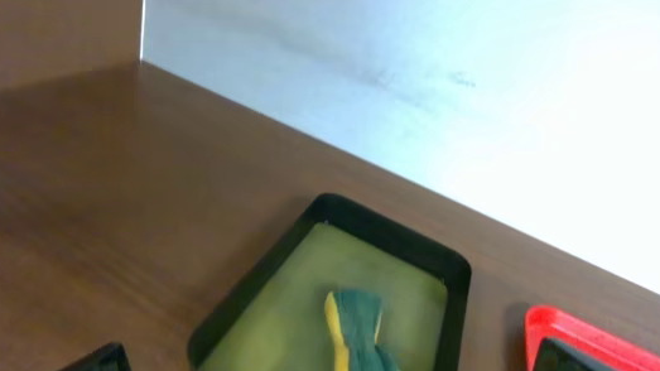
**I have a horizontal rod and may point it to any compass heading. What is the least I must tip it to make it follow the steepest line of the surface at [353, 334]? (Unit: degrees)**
roughly 33°

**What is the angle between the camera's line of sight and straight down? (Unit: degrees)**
roughly 60°

